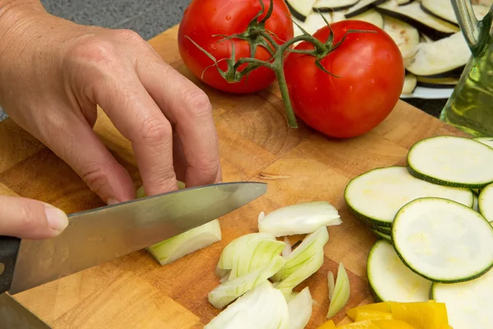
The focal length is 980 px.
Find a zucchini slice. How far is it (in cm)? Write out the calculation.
Position in the image: (393, 194)
Edge pixels: (344, 197), (467, 189)
Apparent size = √((467 - 344)² + (197 - 189)²) = 123 px
Actual size ≈ 7.7 cm
Depth = focal length · actual size / apparent size = 980 · 7.7 / 123 = 61.3 cm
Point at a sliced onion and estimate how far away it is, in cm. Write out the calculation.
Position in the image: (183, 238)
Edge pixels: (145, 248), (221, 236)
Apparent size = √((221 - 145)² + (248 - 236)²) = 77 px
Actual size ≈ 4.6 cm
Depth = focal length · actual size / apparent size = 980 · 4.6 / 77 = 58.5 cm
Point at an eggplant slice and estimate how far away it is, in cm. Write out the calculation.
Position in the image: (440, 57)
Edge pixels: (406, 68), (468, 48)
Apparent size = √((468 - 406)² + (68 - 48)²) = 65 px
Actual size ≈ 5.0 cm
Depth = focal length · actual size / apparent size = 980 · 5.0 / 65 = 75.4 cm
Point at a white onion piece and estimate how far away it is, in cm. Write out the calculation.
Position in the image: (299, 219)
Edge pixels: (259, 224), (338, 212)
Apparent size = √((338 - 259)² + (224 - 212)²) = 80 px
Actual size ≈ 4.9 cm
Depth = focal length · actual size / apparent size = 980 · 4.9 / 80 = 60.0 cm
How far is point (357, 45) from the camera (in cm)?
64.7
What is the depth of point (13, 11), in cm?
64.3
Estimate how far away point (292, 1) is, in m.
0.78
